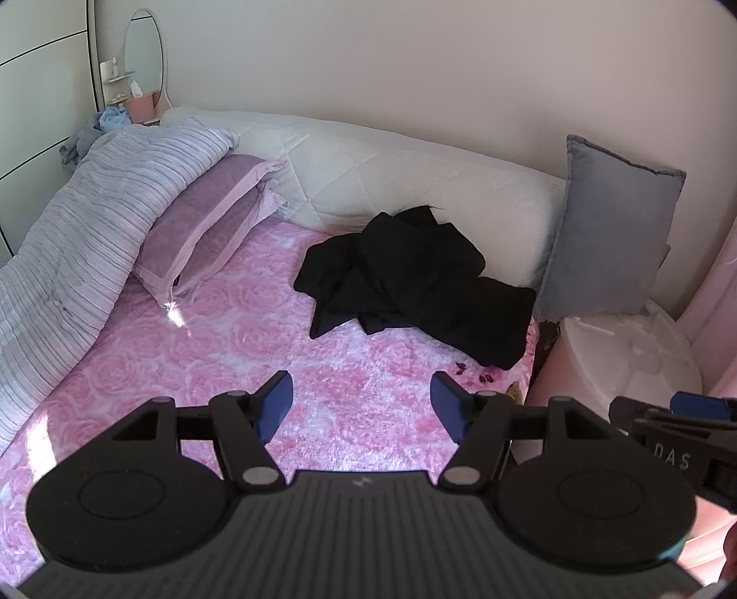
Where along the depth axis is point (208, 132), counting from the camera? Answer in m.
Estimated at 0.755 m.
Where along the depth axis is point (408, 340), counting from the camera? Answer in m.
Estimated at 0.671 m.
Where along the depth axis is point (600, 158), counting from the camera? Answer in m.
Estimated at 0.524 m.
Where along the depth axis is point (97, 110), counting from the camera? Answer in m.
Estimated at 1.200 m.
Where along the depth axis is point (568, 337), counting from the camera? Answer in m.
Estimated at 0.666 m.
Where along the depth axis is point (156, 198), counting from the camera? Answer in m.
Estimated at 0.652 m.
